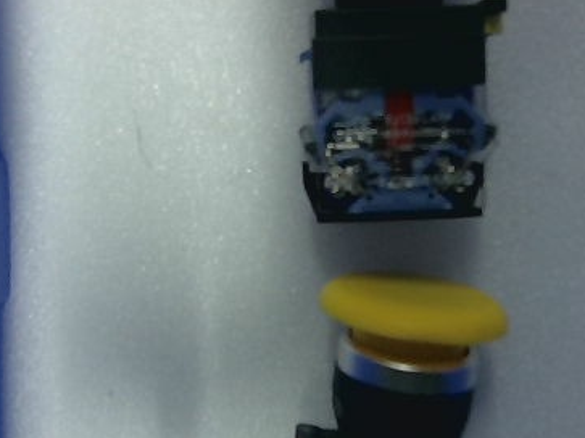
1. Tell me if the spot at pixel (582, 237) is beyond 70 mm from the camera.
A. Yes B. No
A.
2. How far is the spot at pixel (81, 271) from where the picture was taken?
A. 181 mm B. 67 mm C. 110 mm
A.
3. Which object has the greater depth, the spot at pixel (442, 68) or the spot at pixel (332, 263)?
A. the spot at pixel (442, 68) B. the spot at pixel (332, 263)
B.
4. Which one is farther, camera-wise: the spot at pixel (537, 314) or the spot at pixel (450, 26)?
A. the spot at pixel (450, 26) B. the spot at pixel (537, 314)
B.
